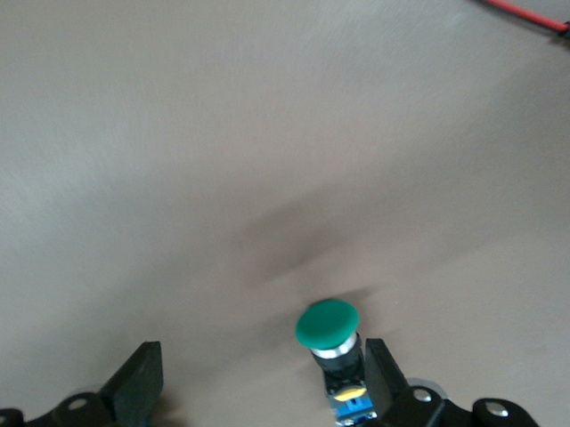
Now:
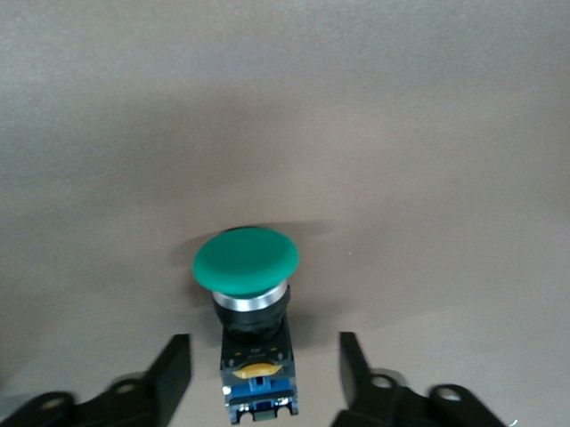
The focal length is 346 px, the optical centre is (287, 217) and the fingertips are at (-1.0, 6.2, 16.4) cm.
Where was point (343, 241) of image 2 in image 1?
[386, 295]
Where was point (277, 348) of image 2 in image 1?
[359, 377]
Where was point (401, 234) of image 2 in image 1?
[427, 281]
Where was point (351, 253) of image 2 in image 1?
[395, 302]
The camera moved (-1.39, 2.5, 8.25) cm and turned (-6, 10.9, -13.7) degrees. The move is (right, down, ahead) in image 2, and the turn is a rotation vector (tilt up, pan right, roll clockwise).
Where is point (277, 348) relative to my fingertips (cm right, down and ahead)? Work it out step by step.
Match in image 1: (359, 377)
Lens distortion: small
With the camera's turn undone = (359, 377) rotated by (6, -10.9, 13.7) degrees = (258, 338)
Parallax in x = 258 - 277 = -19 px
Pixels from centre = 258 - 287 = -29 px
Depth = (focal length · move right - pixels from centre · move ahead) / parallax = (346 · (-1.39) - (-29) · 8.25) / (-19) = (-480.94 - (-239.25)) / (-19) = -241.69 / (-19) = 12.7 cm
Right of the camera = (x - centre x) · depth / focal length = (277 - 287) · 12.7 / 346 = -0.4 cm
Down from the camera = (y - centre y) · depth / focal length = (348 - 217) · 12.7 / 346 = 4.8 cm
Offset = (right, down, depth) - fingertips = (-0.4, 4.8, 12.7) - (-1.0, 6.2, 16.4) = (0.6, -1.4, -3.7) cm
Would the fingertips close on that exact spot? maybe
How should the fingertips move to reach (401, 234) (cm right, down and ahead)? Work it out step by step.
Match in image 1: (427, 281)
Lens distortion: small
With the camera's turn undone = (427, 281) rotated by (6, -10.9, 13.7) degrees = (341, 264)
Parallax in x = 341 - 401 = -60 px
Pixels from centre = 341 - 287 = 54 px
Depth = (focal length · move right - pixels from centre · move ahead) / parallax = (346 · (-1.39) - 54 · 8.25) / (-60) = (-480.94 - 445.5) / (-60) = -926.44 / (-60) = 15.4 cm
Right of the camera = (x - centre x) · depth / focal length = (401 - 287) · 15.4 / 346 = 5.1 cm
Down from the camera = (y - centre y) · depth / focal length = (234 - 217) · 15.4 / 346 = 0.8 cm
Offset = (right, down, depth) - fingertips = (5.1, 0.8, 15.4) - (-1.0, 6.2, 16.4) = (6.1, -5.4, -1.0) cm
Would the fingertips close on that exact spot? no
